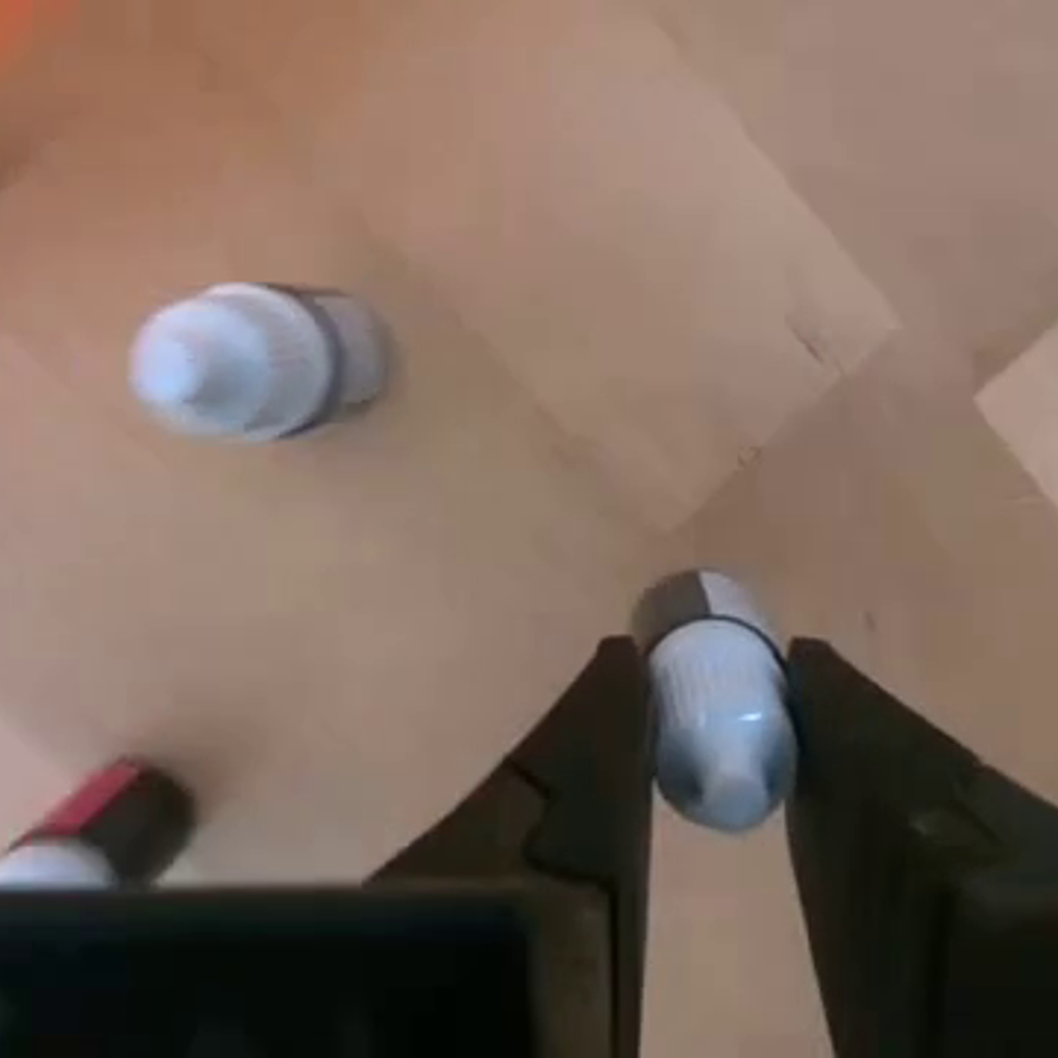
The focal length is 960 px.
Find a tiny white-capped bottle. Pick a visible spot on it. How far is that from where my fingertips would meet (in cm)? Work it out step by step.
Where the fingertips would meet: at (734, 694), depth ≈ 10.9 cm
Tiny white-capped bottle: at (263, 357), depth ≈ 9.9 cm
Forward = object depth - fingertip depth = 9.9 - 10.9 = -1.0 cm
Right of the fingertips ≈ -5.0 cm
Down from the fingertips ≈ -3.7 cm
Distance = √(forward² + right² + down²) = √((-1.0)² + (-5.0)² + (-3.7)²) = 6.3 cm
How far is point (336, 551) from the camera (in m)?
0.144
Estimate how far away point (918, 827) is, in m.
0.065
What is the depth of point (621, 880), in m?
0.063
